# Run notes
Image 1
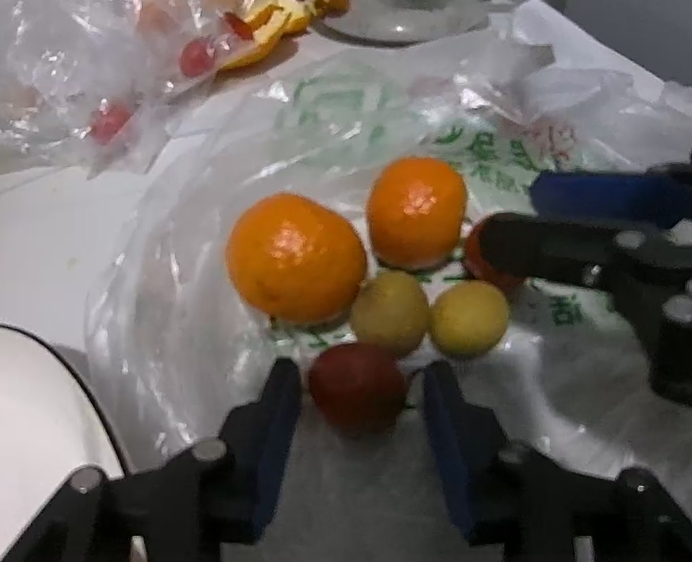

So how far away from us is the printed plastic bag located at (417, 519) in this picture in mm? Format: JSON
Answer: {"estimate_mm": 104}
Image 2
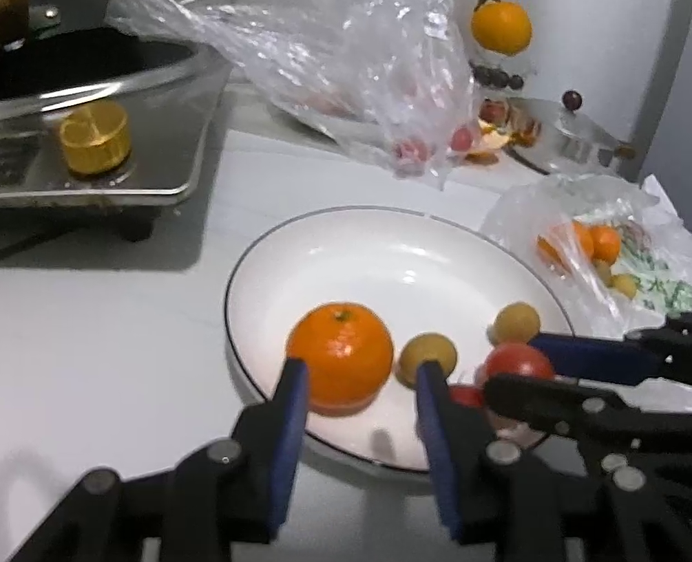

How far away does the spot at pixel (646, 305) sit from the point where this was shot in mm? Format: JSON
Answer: {"estimate_mm": 287}
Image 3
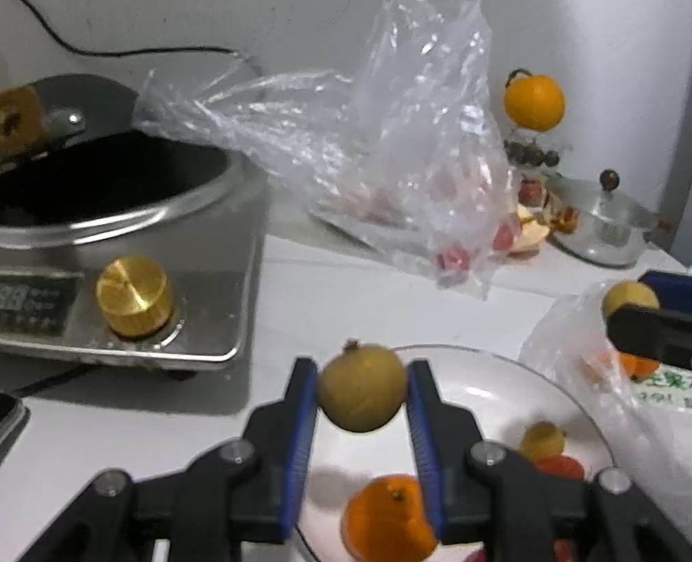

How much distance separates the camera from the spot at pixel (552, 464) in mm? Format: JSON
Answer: {"estimate_mm": 185}
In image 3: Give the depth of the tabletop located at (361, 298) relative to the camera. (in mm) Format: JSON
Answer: {"estimate_mm": 359}
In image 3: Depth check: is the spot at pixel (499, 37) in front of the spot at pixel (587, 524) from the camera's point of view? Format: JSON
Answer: {"estimate": false}
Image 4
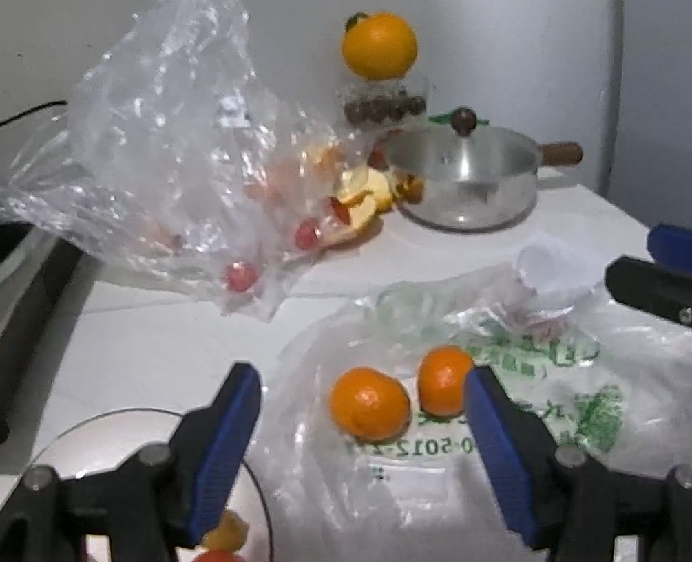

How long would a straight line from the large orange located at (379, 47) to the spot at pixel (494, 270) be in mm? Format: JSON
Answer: {"estimate_mm": 349}
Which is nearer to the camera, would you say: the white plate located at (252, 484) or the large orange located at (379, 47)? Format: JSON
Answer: {"estimate": "white plate"}
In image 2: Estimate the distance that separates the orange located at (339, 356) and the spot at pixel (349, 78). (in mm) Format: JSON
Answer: {"estimate_mm": 304}
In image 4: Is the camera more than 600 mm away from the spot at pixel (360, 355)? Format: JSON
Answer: {"estimate": false}
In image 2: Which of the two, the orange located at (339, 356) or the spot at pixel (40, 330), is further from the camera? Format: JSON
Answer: {"estimate": "spot at pixel (40, 330)"}
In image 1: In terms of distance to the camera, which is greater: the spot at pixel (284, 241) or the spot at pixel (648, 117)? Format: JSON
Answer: {"estimate": "spot at pixel (648, 117)"}
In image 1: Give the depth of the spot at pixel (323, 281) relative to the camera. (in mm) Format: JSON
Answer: {"estimate_mm": 119}
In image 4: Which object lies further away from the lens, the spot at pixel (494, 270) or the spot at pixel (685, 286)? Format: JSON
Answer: {"estimate": "spot at pixel (494, 270)"}
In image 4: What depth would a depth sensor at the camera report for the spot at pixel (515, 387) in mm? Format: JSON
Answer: {"estimate_mm": 241}
